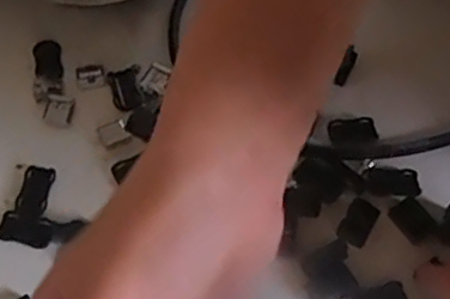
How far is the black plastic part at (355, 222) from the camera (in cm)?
42.8
